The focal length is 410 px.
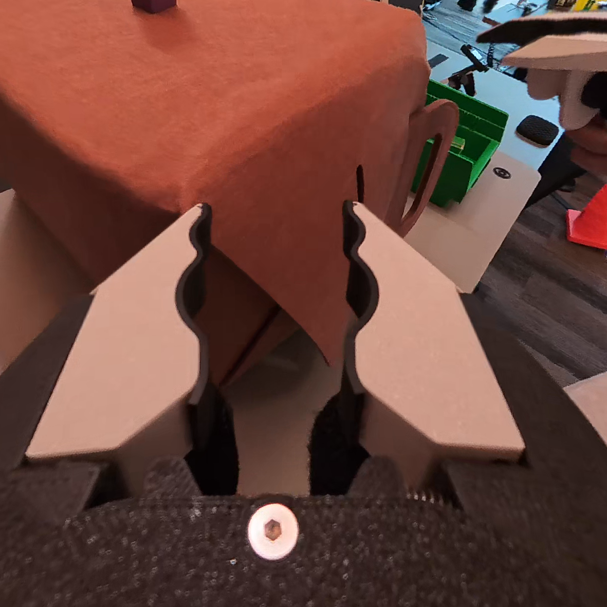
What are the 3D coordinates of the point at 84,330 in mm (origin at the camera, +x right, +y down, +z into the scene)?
(-44, 5, 82)

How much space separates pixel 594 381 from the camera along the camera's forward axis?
299mm

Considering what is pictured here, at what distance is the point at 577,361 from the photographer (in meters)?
1.951

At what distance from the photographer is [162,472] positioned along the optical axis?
62 mm

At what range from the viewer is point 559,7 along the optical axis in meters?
2.832

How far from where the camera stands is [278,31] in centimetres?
26.8

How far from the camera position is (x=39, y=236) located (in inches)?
19.25

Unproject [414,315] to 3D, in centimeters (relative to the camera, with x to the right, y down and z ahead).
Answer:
(2.3, 0.1, 9.0)

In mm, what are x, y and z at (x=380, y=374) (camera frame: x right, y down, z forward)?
(13, 12, 78)

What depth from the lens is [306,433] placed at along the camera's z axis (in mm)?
434

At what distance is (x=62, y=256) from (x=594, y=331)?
2.313 m

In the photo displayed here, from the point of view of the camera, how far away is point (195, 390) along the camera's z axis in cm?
7.3

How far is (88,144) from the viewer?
0.662 ft
